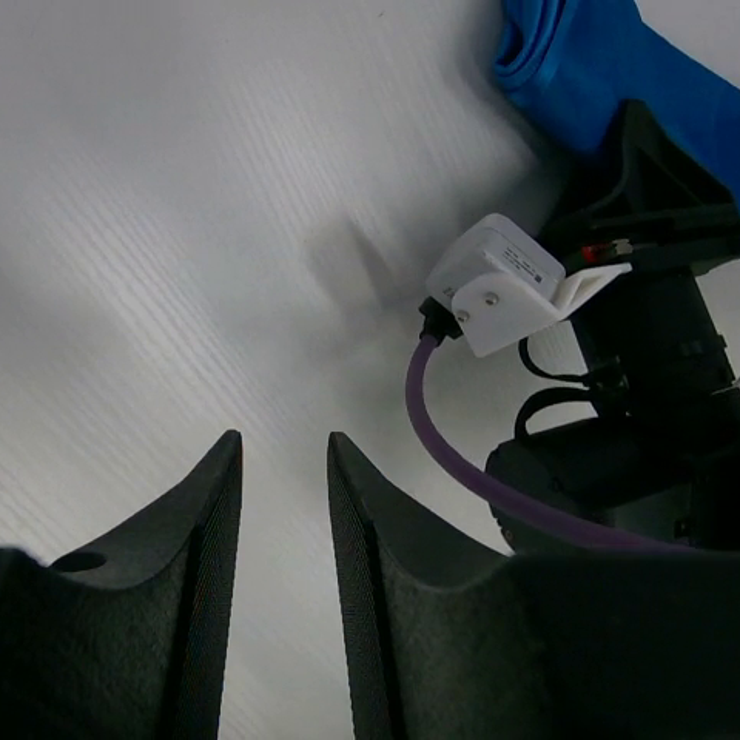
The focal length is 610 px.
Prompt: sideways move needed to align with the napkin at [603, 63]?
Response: Right: 0.163 m.

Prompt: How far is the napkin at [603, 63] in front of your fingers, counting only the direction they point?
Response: 0.235 m.

